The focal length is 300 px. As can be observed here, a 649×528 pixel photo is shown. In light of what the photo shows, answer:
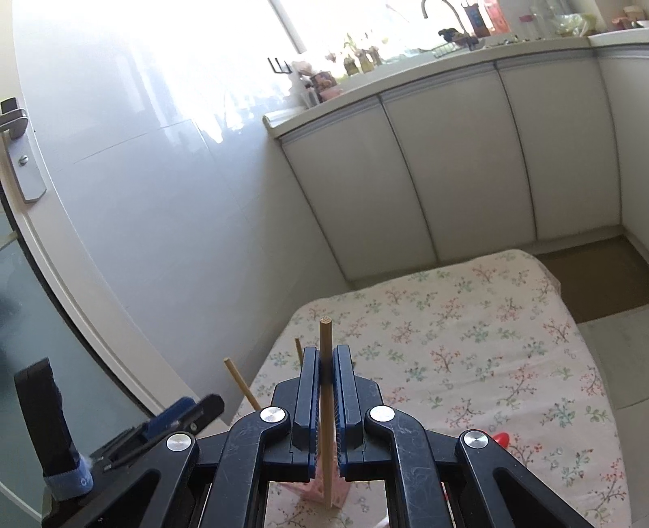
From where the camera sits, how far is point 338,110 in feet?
2.92

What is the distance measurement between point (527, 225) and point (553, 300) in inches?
23.63

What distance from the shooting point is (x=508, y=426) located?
0.972 feet

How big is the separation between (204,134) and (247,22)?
75.9cm

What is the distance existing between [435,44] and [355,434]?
1.41 metres

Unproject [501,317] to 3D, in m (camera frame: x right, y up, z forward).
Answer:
(0.303, -0.075, 0.457)

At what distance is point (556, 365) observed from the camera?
12.84 inches

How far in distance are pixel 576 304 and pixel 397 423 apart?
0.99m

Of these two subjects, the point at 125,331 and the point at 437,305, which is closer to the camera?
the point at 125,331

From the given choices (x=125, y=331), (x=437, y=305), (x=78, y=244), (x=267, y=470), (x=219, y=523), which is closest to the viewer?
(x=219, y=523)

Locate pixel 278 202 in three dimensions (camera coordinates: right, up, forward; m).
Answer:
(-0.157, 0.232, 0.958)

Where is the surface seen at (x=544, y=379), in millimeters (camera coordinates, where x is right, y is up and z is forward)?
(304, -147, 323)

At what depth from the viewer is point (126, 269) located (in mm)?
486

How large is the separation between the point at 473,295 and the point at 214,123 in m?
0.80

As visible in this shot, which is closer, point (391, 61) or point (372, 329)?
point (372, 329)

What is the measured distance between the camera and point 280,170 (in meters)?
1.00

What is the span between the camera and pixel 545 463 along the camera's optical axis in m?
0.23

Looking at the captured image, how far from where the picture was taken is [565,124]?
0.65 metres

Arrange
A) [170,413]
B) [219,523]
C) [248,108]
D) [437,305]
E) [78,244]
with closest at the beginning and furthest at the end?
1. [219,523]
2. [170,413]
3. [78,244]
4. [437,305]
5. [248,108]

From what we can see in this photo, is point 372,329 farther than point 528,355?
Yes

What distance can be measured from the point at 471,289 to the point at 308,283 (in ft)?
1.96

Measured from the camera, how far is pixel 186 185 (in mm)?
644

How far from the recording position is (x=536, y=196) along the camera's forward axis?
0.82 meters
